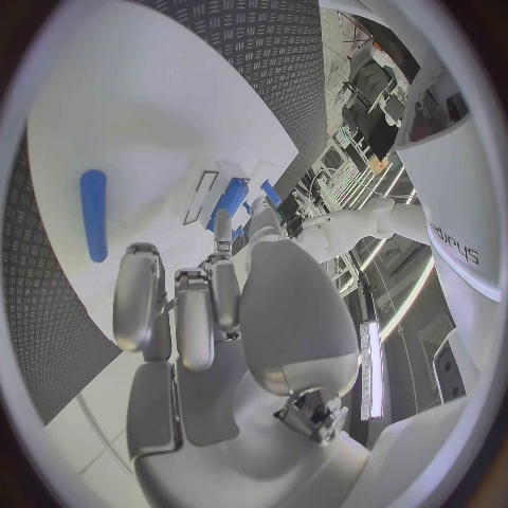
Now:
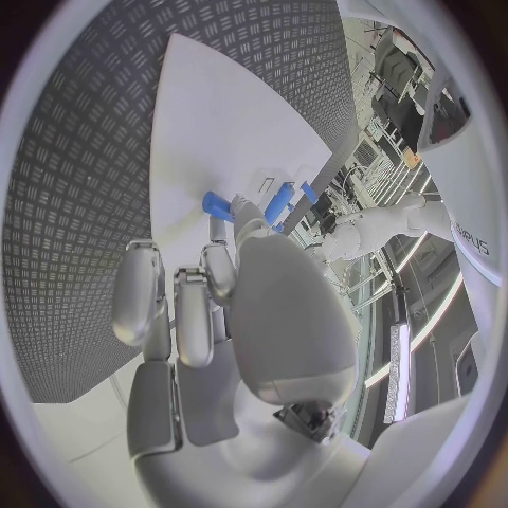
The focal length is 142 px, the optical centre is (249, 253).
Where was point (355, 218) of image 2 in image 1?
[322, 221]
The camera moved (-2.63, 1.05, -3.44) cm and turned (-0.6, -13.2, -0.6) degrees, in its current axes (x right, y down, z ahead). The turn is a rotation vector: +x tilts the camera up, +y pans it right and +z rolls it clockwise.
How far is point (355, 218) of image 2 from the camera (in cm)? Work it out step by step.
In image 1: (322, 221)
Lens distortion: too large to triangulate
Depth by eye ≈ 34.5 cm
